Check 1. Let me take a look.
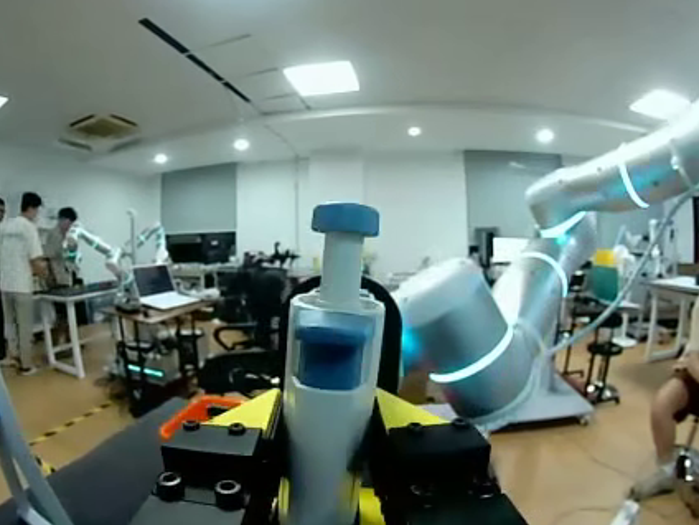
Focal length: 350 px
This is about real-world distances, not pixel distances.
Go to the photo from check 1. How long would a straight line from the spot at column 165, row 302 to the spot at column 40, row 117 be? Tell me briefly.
Estimated: 2.84 m.
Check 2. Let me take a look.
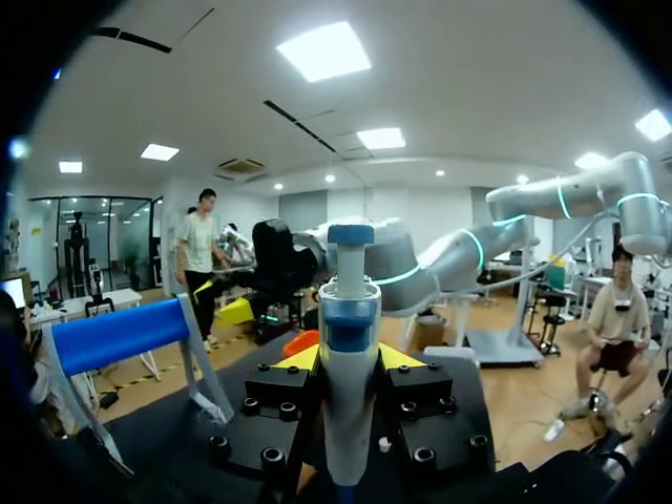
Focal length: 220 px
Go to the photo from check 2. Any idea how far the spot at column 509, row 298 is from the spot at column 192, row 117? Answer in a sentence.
My estimate is 6.33 m.
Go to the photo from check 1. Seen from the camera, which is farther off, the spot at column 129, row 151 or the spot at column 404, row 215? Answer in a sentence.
It would be the spot at column 404, row 215.
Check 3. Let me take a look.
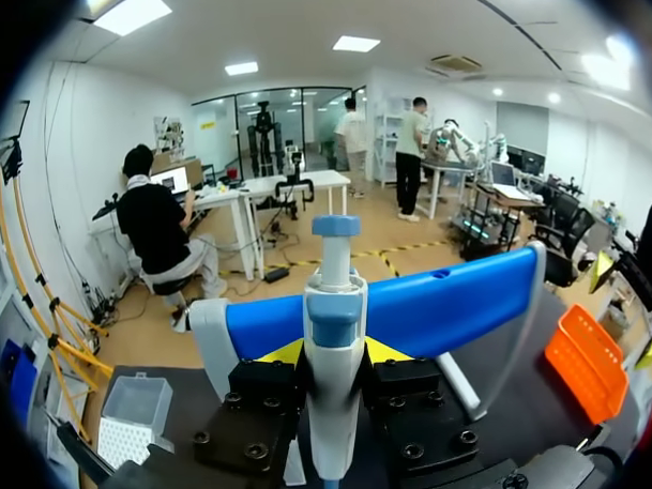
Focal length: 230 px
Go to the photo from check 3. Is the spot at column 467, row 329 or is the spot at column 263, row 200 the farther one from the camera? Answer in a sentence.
The spot at column 263, row 200 is farther.
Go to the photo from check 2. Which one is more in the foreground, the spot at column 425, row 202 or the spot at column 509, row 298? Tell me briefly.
The spot at column 509, row 298.
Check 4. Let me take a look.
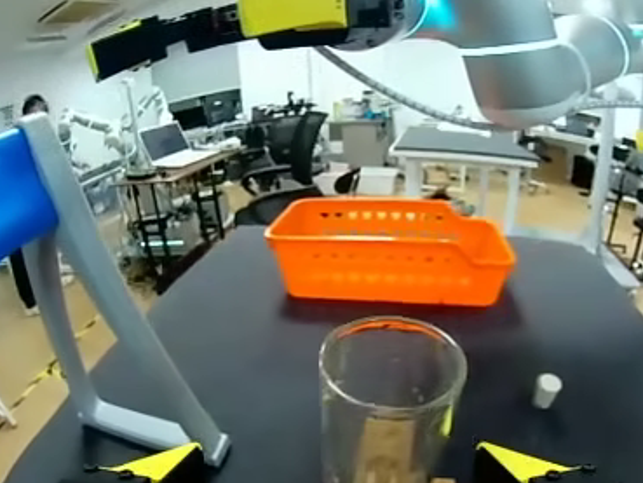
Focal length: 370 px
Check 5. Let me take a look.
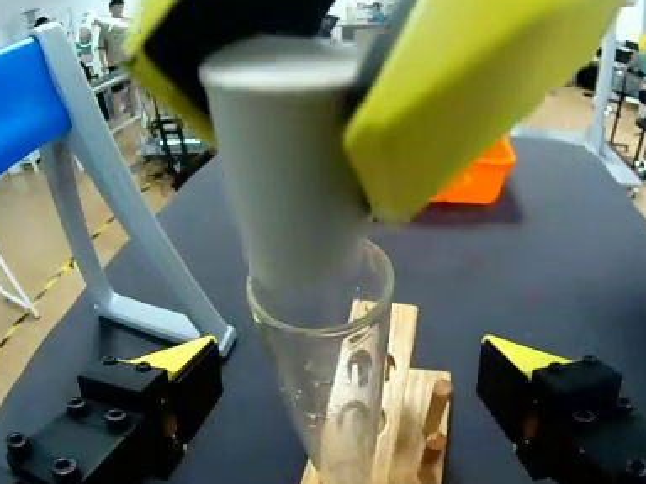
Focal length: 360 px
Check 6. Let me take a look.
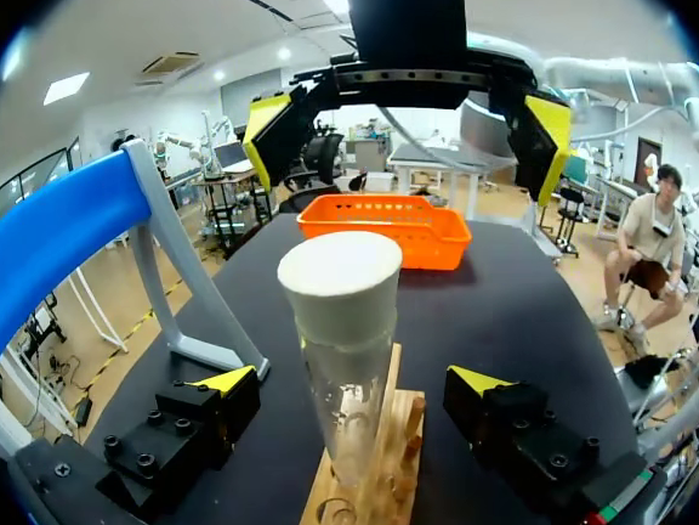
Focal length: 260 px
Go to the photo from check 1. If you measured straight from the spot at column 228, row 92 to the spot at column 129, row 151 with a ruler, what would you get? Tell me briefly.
About 1.96 m apart.
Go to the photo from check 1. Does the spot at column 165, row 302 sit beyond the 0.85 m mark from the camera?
Yep.
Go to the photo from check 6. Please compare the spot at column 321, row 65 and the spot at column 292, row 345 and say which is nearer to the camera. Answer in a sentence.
The spot at column 292, row 345 is closest.
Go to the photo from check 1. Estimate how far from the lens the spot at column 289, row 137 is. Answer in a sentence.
It's roughly 4.41 m from the lens.
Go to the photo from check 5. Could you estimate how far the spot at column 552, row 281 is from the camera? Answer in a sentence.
Its depth is about 0.30 m.
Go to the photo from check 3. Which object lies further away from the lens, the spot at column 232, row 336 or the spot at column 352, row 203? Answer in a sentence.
The farther one is the spot at column 352, row 203.
